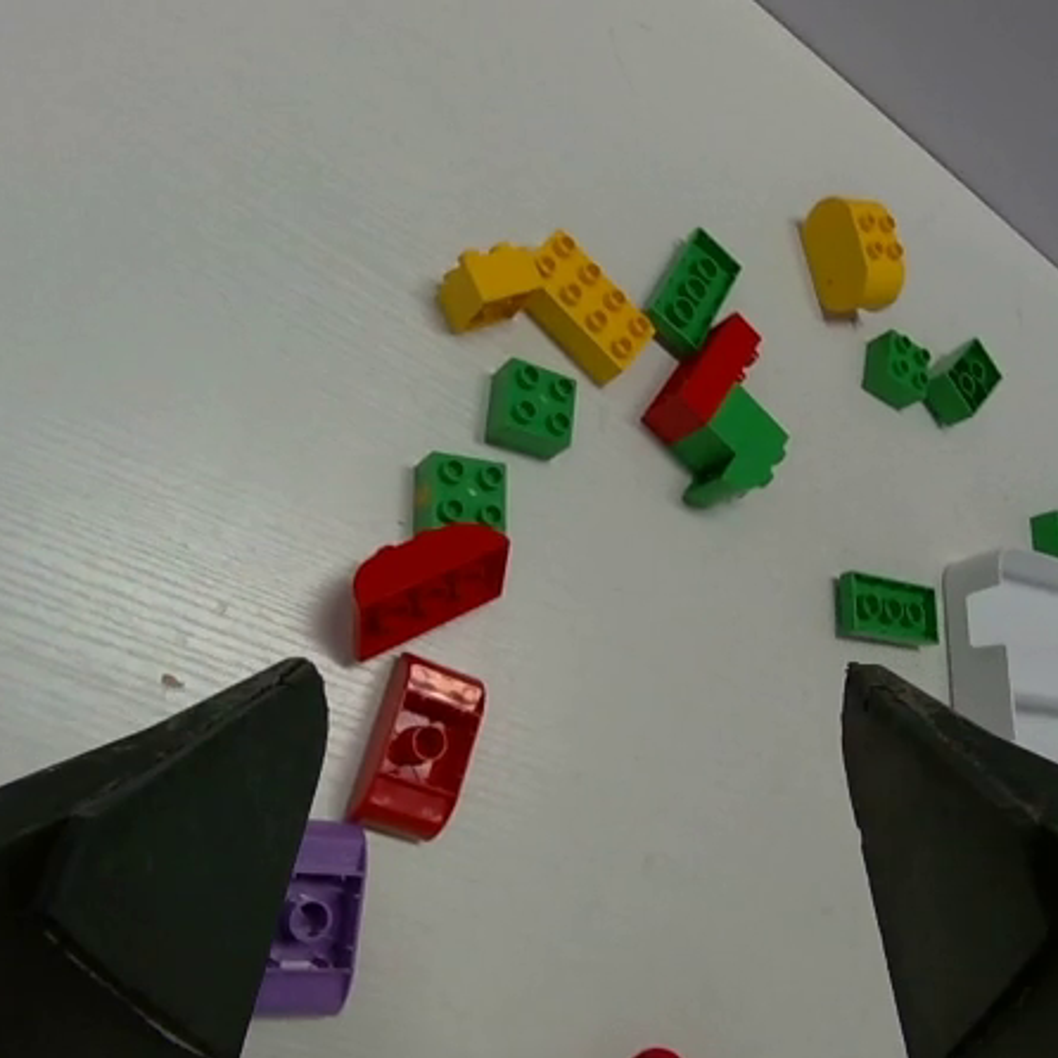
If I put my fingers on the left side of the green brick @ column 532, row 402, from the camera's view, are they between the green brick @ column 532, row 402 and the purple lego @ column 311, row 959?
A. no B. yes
B.
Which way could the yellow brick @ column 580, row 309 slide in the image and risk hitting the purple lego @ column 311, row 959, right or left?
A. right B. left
B.
